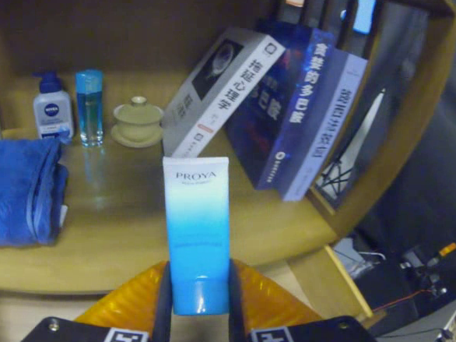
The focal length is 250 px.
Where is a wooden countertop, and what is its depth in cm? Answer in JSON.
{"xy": [119, 229], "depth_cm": 27.1}
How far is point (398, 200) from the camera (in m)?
0.811
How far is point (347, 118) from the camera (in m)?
0.284
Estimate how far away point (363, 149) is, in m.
0.934
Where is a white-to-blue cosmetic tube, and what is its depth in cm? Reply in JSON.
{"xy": [198, 229], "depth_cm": 13.5}
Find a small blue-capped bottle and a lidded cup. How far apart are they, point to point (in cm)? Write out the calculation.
Small blue-capped bottle: at (53, 108), depth ≈ 33.1 cm
Lidded cup: at (138, 121), depth ≈ 36.2 cm
Gap across the image ≈ 13.6 cm
Depth gap = 36.2 - 33.1 = 3.1 cm
Distance = √(gap across the image² + depth gap²) = √(13.6² + 3.1²) = 13.9 cm
